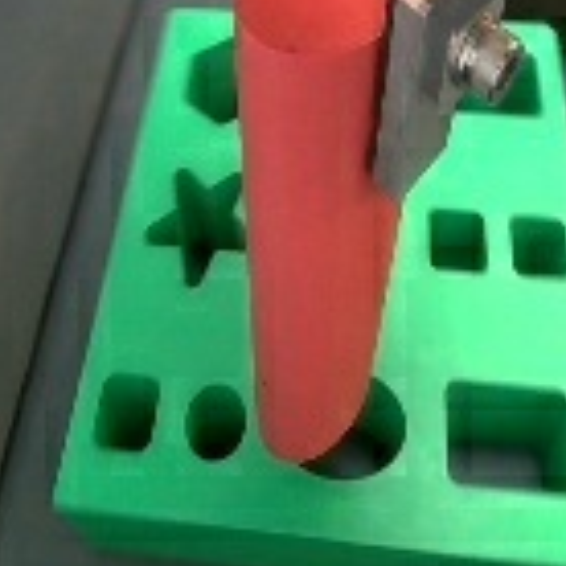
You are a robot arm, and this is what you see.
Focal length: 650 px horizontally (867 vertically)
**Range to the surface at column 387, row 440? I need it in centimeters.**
Roughly 31.3 centimeters.

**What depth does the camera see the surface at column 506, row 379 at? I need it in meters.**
Roughly 0.283 meters.

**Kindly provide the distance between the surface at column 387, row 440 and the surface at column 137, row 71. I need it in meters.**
Roughly 0.260 meters.

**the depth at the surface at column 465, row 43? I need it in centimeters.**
Roughly 10.7 centimeters.

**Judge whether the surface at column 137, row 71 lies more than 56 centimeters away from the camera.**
No.

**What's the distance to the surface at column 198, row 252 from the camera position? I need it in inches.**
Roughly 14.5 inches.

